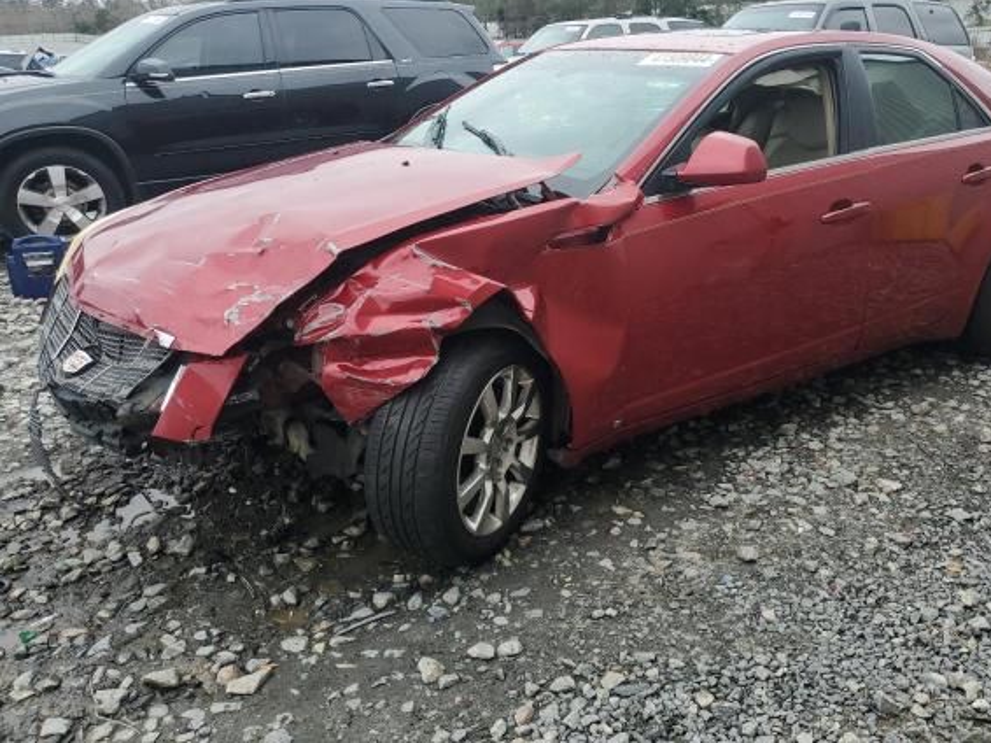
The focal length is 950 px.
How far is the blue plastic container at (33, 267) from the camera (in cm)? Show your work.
Edges: (35, 234), (35, 300)
True size ≈ 27.8 cm
Size in the image = 300 - 234 = 66 px
Depth = focal length * true size / size in the image = 950 * 27.8 / 66 = 400.2 cm
